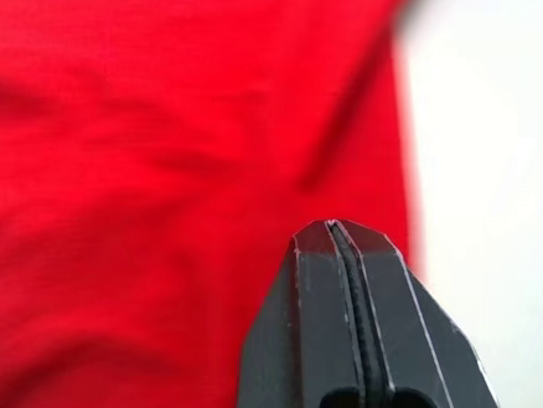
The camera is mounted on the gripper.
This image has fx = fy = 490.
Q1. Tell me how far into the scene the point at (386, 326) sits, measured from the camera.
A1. Relative to the camera, the point at (386, 326) sits at a depth of 6 cm.

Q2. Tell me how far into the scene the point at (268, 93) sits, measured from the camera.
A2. Relative to the camera, the point at (268, 93) sits at a depth of 16 cm.

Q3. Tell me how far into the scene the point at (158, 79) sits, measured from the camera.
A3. Relative to the camera, the point at (158, 79) sits at a depth of 18 cm.

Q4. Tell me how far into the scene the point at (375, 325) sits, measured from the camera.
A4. Relative to the camera, the point at (375, 325) sits at a depth of 6 cm.

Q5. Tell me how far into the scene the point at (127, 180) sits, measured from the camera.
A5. Relative to the camera, the point at (127, 180) sits at a depth of 15 cm.

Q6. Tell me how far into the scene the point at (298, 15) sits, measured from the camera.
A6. Relative to the camera, the point at (298, 15) sits at a depth of 19 cm.

